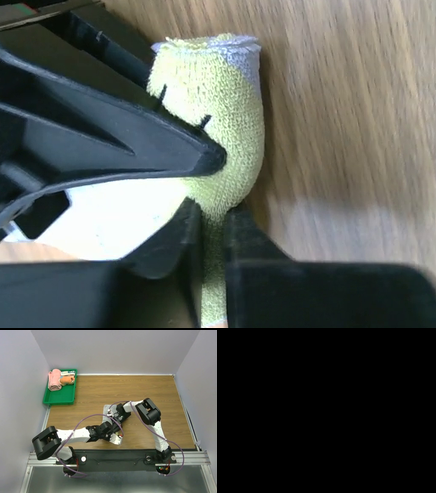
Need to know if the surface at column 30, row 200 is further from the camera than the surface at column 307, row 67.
Yep.
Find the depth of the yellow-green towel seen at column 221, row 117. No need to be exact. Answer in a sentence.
From where the picture was taken, the yellow-green towel seen at column 221, row 117 is about 11 centimetres away.
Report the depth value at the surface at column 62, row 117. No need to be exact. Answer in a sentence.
The surface at column 62, row 117 appears at a camera distance of 12 centimetres.
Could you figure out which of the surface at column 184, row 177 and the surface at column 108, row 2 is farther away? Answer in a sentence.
Ranking the surface at column 184, row 177 and the surface at column 108, row 2 by depth, the farther comes out as the surface at column 108, row 2.
